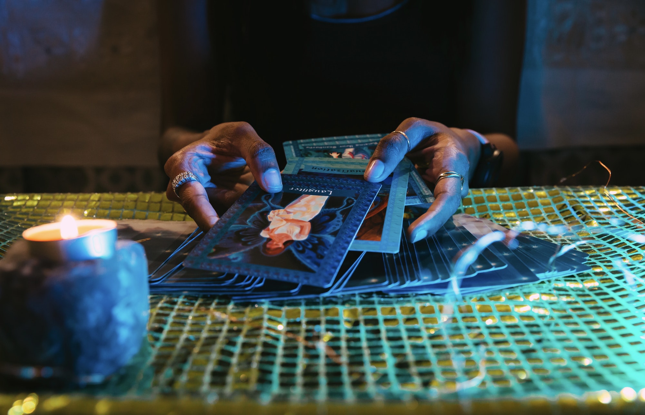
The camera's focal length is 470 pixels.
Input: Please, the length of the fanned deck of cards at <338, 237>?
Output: 10.8 in
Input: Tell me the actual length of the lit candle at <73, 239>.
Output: 1.5 in
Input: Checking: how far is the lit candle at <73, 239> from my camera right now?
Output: 7.1 in
